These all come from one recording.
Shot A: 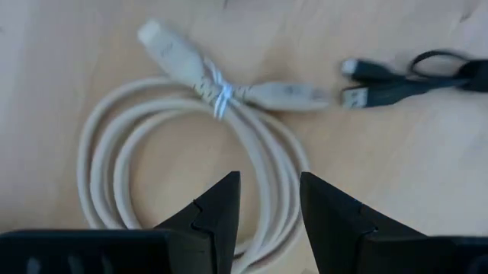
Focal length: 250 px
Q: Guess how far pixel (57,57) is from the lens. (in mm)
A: approximately 154 mm
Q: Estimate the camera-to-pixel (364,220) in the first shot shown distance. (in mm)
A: approximately 64 mm
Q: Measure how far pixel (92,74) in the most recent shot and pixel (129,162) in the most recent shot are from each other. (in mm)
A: approximately 61 mm
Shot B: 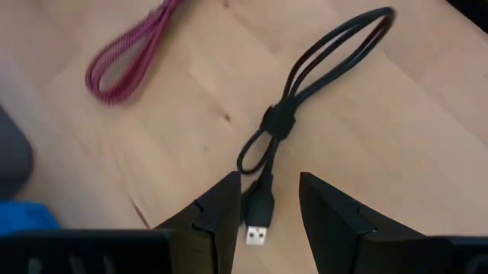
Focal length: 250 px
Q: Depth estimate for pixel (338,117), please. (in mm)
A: approximately 149 mm
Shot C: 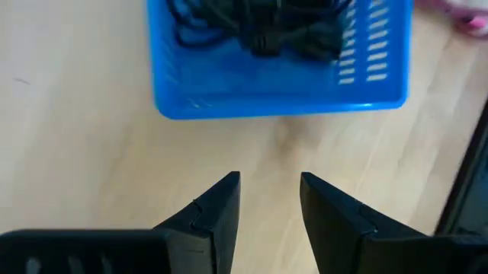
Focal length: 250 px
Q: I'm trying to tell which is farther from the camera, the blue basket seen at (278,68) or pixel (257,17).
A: the blue basket seen at (278,68)
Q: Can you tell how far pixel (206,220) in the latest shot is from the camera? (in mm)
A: approximately 63 mm
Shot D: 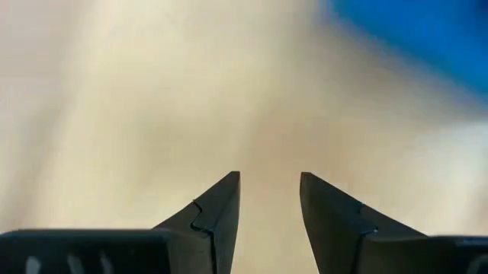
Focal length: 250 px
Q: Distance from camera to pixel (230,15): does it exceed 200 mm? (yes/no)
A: no
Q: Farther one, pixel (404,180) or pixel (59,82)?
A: pixel (404,180)
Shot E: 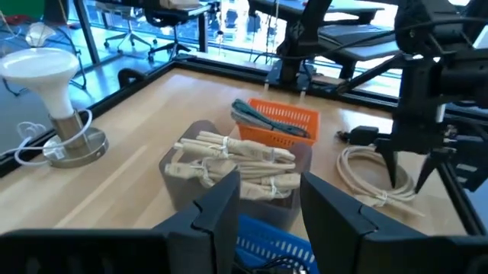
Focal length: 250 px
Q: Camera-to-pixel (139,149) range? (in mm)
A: approximately 470 mm
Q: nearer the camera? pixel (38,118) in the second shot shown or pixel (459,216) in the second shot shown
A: pixel (459,216) in the second shot shown
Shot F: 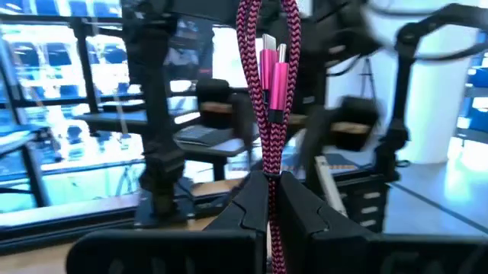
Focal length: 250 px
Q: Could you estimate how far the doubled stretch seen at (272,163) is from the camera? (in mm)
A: approximately 99 mm
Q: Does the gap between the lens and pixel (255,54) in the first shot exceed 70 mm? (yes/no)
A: yes
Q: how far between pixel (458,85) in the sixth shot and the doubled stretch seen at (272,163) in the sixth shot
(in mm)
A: approximately 3448 mm
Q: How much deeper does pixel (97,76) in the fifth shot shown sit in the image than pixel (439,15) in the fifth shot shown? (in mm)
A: approximately 2258 mm
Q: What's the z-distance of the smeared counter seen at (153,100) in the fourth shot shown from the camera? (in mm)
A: approximately 130 mm
